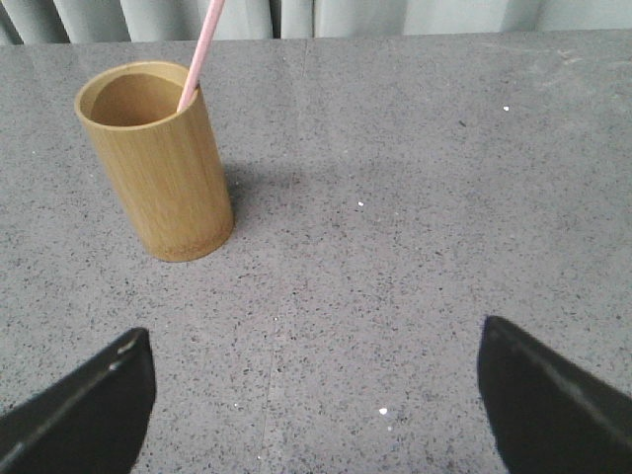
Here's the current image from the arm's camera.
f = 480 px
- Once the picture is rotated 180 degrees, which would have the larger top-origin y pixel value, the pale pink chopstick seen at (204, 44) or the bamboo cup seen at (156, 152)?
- the pale pink chopstick
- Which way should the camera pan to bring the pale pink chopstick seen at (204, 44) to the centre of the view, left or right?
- left
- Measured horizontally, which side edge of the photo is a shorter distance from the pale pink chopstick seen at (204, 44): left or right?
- left
